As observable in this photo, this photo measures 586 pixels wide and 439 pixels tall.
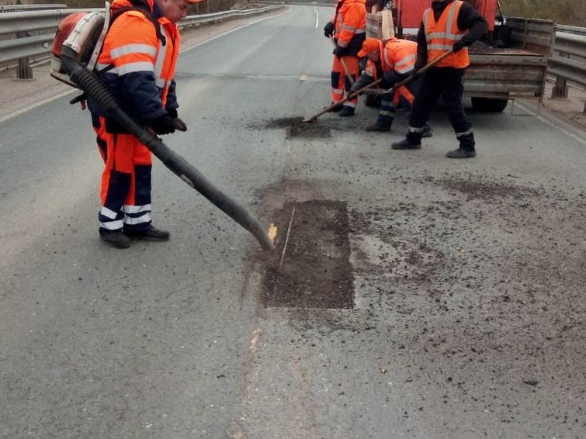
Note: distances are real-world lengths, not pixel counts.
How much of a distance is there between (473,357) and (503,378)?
0.69 ft

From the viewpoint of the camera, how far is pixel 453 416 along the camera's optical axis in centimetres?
309

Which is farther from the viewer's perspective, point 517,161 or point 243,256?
point 517,161

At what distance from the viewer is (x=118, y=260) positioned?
4.68 meters

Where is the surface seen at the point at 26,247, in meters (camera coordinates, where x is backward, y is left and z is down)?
(-4.84, 1.66, 0.17)

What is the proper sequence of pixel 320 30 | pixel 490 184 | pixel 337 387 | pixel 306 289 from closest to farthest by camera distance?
1. pixel 337 387
2. pixel 306 289
3. pixel 490 184
4. pixel 320 30

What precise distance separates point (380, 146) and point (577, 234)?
3095mm

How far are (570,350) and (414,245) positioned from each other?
1.53 metres

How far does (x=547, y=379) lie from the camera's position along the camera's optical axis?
3.39m

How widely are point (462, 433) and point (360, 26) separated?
718cm

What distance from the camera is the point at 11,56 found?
11.4 m

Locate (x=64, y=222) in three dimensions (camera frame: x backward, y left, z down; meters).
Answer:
(-5.33, 1.57, 0.02)

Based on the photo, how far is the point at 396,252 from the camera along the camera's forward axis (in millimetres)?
4877

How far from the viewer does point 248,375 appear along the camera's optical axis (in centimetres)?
335

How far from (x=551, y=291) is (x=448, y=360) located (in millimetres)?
1111

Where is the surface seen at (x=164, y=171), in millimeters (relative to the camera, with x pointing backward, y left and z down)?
(-6848, 1149, -436)

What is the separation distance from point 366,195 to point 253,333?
260 cm

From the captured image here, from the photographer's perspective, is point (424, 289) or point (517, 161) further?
point (517, 161)

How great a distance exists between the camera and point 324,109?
30.6 feet

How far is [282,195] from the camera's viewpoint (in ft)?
19.8

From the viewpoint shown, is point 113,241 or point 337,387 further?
point 113,241

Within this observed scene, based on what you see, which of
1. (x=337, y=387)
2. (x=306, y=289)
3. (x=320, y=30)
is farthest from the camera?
(x=320, y=30)

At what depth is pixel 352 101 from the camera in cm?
999
